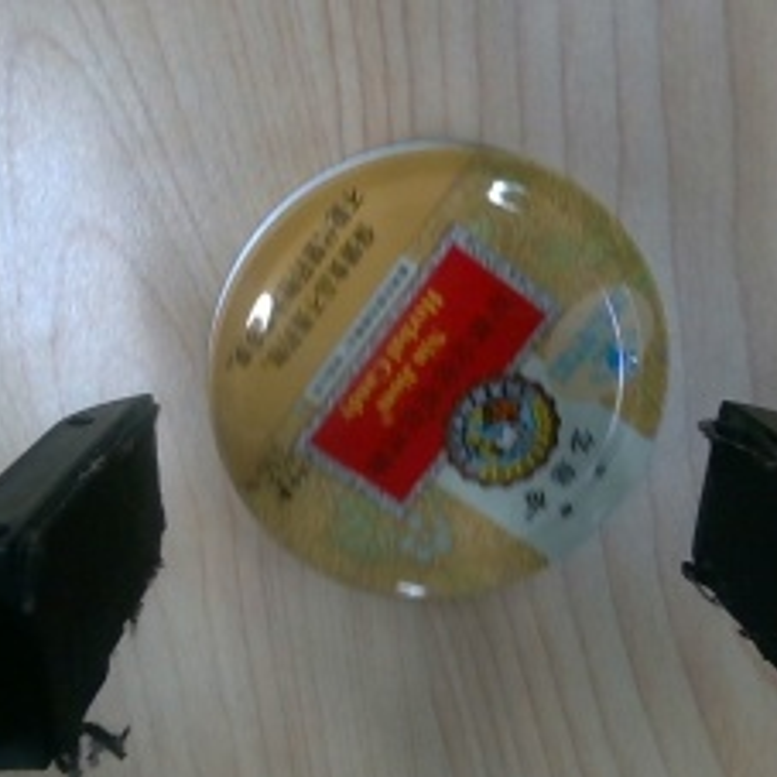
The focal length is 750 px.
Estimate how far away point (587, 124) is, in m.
0.125
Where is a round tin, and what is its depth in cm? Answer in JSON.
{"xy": [439, 367], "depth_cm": 11.1}
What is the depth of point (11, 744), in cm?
6.9
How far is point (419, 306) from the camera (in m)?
0.108
